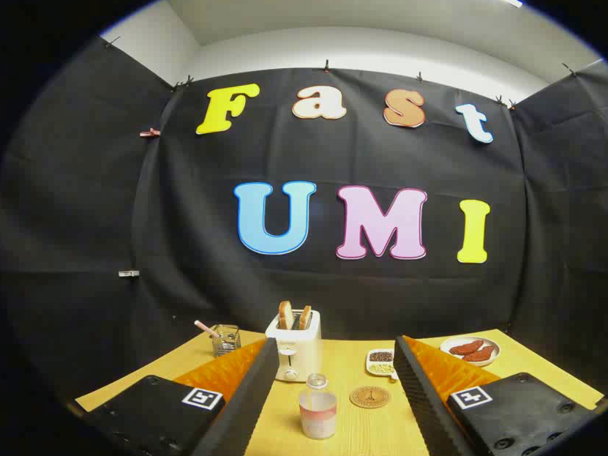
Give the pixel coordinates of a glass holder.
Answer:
[226, 340]

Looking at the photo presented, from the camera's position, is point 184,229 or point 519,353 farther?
point 184,229

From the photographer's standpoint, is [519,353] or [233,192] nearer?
[519,353]

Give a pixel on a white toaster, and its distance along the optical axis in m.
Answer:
[294,349], 0.451 m

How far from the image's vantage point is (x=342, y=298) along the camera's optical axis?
0.83 meters

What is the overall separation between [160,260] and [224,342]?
547 millimetres

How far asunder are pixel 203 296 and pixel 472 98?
176.6 cm

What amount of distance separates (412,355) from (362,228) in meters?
0.77

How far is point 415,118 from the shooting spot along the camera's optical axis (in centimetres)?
91.5

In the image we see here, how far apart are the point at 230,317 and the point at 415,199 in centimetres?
89.3

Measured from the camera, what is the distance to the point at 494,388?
47mm

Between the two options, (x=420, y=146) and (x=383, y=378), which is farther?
(x=420, y=146)

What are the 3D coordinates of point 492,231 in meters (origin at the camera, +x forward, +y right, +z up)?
(0.822, 0.822, -0.004)

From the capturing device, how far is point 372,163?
0.89 meters

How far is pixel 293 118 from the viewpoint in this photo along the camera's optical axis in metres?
0.94

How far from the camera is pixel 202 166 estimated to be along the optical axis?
0.93 m

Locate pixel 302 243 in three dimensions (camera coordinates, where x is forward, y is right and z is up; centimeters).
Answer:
(85.8, -0.6, -6.3)

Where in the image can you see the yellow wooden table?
(350, 453)

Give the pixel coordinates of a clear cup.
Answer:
[319, 416]

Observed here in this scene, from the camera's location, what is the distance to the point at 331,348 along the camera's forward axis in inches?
26.12

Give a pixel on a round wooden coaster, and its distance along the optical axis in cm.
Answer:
(370,397), 37.8 cm

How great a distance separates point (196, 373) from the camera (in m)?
0.09
